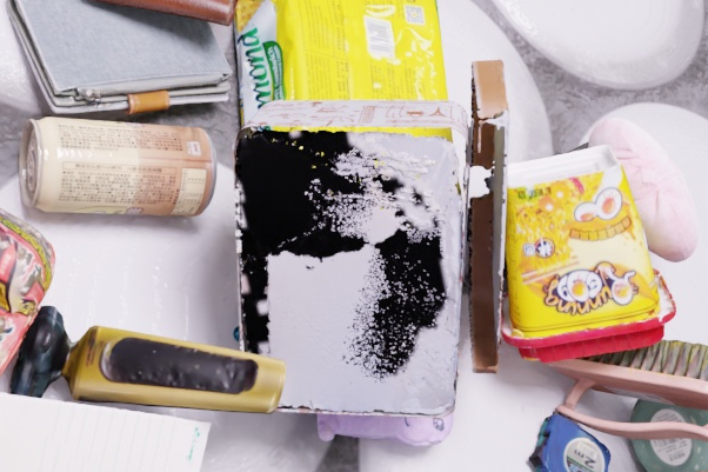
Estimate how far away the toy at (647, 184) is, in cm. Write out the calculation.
Edges: (608, 115), (690, 256)
Real size: about 12.6 cm
Apparent size = sqrt((690 - 608)^2 + (256 - 115)^2) = 163 px
Focal length: about 1080 px
Distance from the camera = focal length * real size / apparent size = 1080 * 12.6 / 163 = 83.5 cm
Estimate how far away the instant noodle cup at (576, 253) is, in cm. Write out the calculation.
Edges: (593, 146), (593, 356)
Real size: about 14.7 cm
Apparent size = 356 - 146 = 210 px
Distance from the camera = focal length * real size / apparent size = 1080 * 14.7 / 210 = 75.6 cm
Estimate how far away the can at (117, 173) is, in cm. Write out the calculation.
Edges: (19, 165), (216, 170)
Real size: about 12.5 cm
Apparent size = sqrt((216 - 19)^2 + (170 - 165)^2) = 197 px
Distance from the camera = focal length * real size / apparent size = 1080 * 12.5 / 197 = 68.5 cm
